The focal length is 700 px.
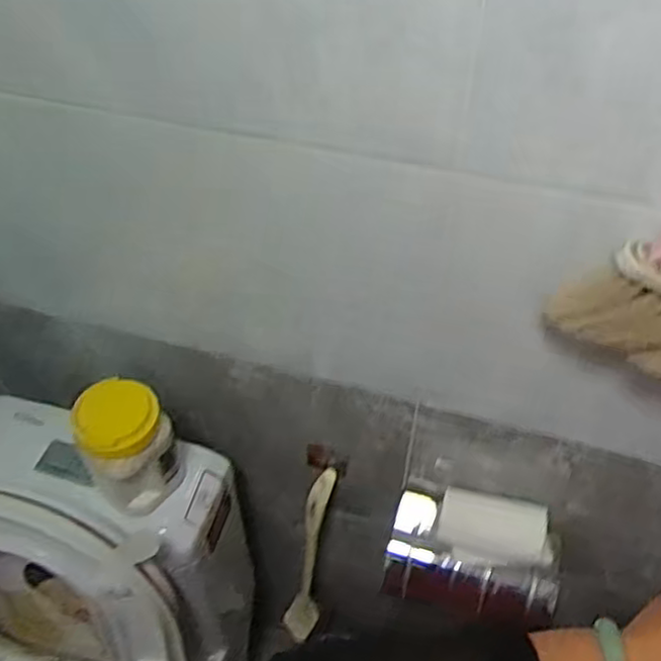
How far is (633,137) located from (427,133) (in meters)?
0.146

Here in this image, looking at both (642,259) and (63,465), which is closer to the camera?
(642,259)

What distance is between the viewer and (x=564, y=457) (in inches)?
30.27

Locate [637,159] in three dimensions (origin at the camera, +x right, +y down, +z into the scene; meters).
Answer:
(0.214, -0.120, 0.491)

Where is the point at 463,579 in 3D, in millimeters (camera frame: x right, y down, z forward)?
(157, 295, 832)

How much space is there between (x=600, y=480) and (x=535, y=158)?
0.424 m

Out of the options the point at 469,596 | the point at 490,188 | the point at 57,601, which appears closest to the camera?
the point at 490,188

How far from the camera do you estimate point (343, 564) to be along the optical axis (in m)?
1.077

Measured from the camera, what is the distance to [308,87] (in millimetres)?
525

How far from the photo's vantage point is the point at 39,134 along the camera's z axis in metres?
0.972

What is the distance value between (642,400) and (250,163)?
1.387 feet

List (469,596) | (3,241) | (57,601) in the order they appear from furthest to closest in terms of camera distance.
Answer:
1. (3,241)
2. (57,601)
3. (469,596)

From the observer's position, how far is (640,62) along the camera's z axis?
0.447m

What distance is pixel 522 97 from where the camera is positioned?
1.593 feet

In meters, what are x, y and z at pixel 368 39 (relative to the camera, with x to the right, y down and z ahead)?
(0.026, -0.200, 0.483)

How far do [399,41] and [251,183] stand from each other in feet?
0.647

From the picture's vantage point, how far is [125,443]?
710 mm

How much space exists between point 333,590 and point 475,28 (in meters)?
0.882

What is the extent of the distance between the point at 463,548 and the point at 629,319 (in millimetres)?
403

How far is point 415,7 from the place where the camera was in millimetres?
460

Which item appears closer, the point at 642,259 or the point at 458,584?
the point at 642,259

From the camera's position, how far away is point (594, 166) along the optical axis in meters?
0.505
